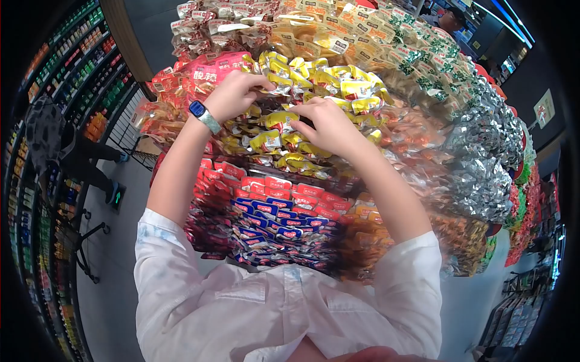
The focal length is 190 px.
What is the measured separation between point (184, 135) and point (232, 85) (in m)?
0.112

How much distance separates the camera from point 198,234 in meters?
0.455

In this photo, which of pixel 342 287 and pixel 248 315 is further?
pixel 342 287

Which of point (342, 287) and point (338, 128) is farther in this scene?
point (342, 287)

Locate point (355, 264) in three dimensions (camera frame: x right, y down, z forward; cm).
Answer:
(19.5, 23.4, 48.2)

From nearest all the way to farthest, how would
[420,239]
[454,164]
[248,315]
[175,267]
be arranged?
1. [248,315]
2. [175,267]
3. [420,239]
4. [454,164]

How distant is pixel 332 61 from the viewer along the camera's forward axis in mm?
388

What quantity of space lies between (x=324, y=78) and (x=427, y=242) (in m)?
0.391

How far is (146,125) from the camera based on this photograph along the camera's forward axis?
35.1cm

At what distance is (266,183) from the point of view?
0.489m

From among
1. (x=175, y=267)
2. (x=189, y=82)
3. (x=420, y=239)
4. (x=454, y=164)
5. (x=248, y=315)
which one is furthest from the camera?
(x=454, y=164)

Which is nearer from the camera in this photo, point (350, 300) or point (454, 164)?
point (350, 300)

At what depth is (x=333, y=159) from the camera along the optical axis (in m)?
0.394

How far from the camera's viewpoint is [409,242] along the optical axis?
25.7cm

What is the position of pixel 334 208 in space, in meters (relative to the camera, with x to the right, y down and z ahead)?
(0.125, 0.066, 0.495)

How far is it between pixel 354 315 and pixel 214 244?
1.292 feet

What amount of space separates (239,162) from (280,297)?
1.110 ft

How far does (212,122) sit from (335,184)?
1.129 feet

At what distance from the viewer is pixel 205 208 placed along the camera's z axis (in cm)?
47.4

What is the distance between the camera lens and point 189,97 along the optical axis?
0.324 metres

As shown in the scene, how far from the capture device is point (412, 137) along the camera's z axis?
1.400ft

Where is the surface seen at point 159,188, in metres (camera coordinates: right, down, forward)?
(-0.217, 0.008, 0.259)

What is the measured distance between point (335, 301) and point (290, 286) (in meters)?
0.101
